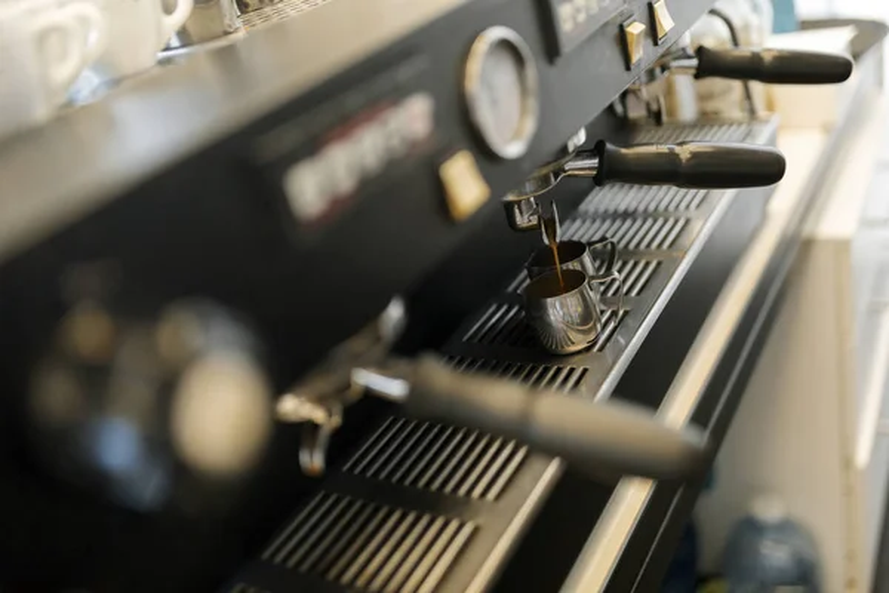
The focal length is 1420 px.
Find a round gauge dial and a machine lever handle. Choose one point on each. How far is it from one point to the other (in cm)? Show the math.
Round gauge dial: at (503, 91), depth ≈ 68.7 cm
Machine lever handle: at (557, 421), depth ≈ 59.7 cm
Difference across the image ≈ 15.3 cm
Depth difference = 68.7 - 59.7 = 9.0 cm
Distance = √(difference across the image² + depth difference²) = √(15.3² + 9.0²) = 17.8 cm
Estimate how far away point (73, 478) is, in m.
0.556
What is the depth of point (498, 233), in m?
1.020
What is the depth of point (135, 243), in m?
0.544
